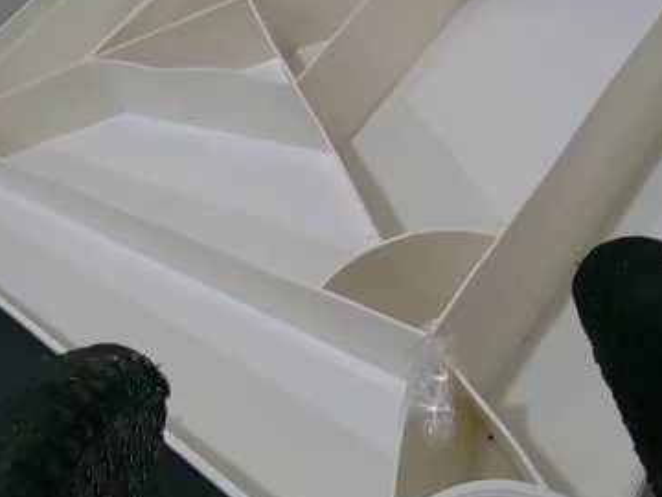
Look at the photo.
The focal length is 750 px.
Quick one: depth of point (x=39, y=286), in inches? 11.6
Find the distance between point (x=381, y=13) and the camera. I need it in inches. 11.3
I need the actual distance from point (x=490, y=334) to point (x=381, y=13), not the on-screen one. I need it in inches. 6.2
